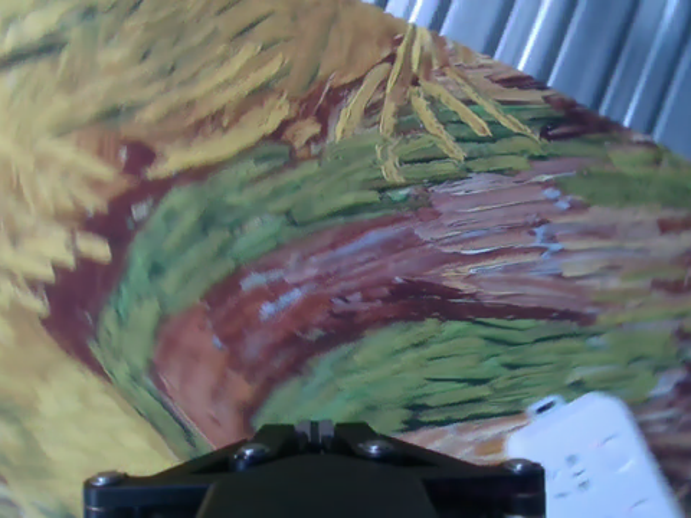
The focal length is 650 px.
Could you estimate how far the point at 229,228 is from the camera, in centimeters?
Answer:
roughly 42.4cm
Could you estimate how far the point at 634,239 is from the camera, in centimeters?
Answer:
roughly 43.7cm
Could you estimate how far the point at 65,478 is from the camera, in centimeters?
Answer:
roughly 40.7cm
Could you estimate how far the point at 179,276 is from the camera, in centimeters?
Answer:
roughly 42.0cm
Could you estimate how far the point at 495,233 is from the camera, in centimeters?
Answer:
roughly 43.3cm
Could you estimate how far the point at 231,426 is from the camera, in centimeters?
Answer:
roughly 41.4cm
